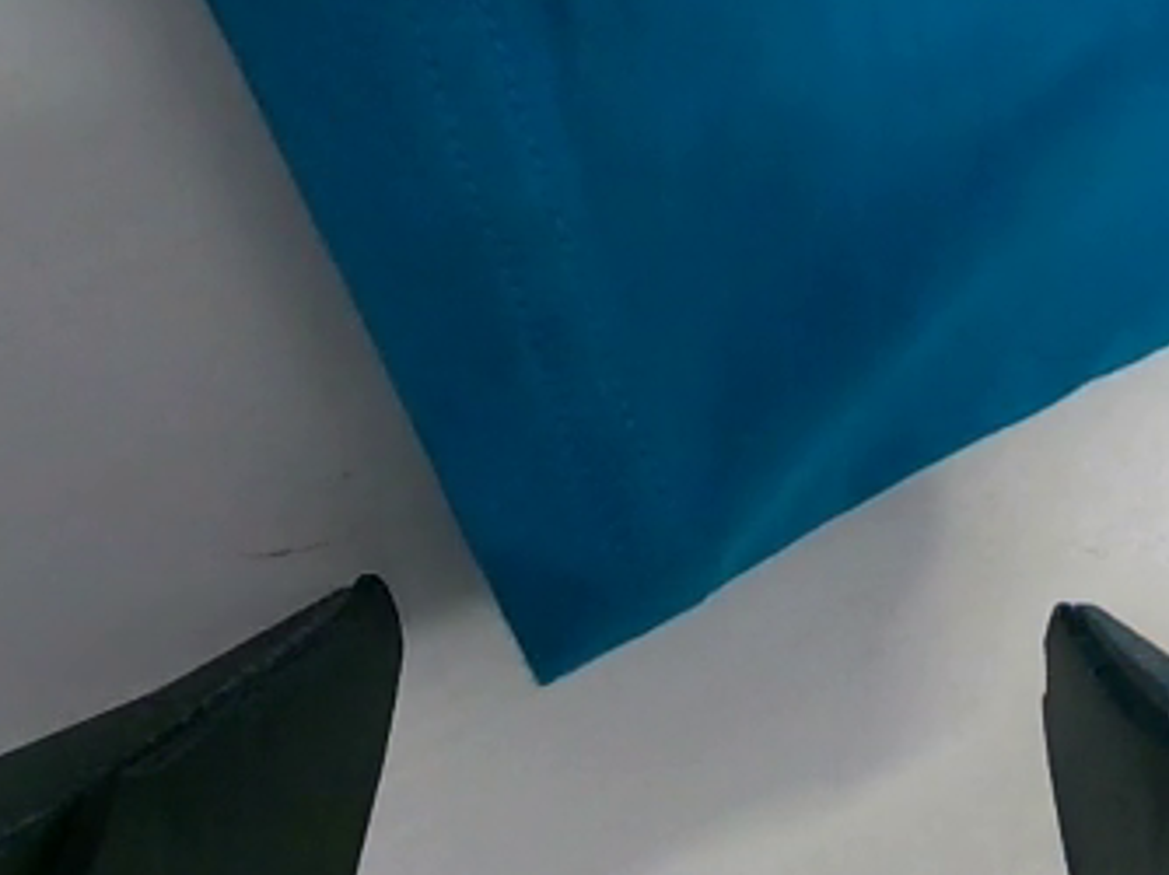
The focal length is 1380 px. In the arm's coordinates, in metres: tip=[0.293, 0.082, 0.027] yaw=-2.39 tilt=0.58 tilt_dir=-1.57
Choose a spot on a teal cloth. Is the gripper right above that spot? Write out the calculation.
Teal cloth: pixel (803, 36)
Where the gripper would land: (663, 554)
Offset right in the picture ≈ 0.017 m
Offset up in the picture ≈ 0.059 m
Picture right, in the arm's axes = (cos(yaw), sin(yaw)) = (cos(-2.39), sin(-2.39)) = (-0.731, -0.683)
Picture up, in the arm's axes = (-sin(yaw), cos(yaw)) = (0.683, -0.731)
Move = offset right × picture right + offset up × picture up = 0.017 × (-0.731, -0.683) + 0.059 × (0.683, -0.731) = (0.028, -0.055) m
Target = tip + move = (0.293, 0.082) + (0.028, -0.055) = (0.321, 0.027) m
Length of the move = √(0.028² + (-0.055)²) = 0.062 m
Lined up (within 0.02 m)? 0.062 ≥ 0.02, so no
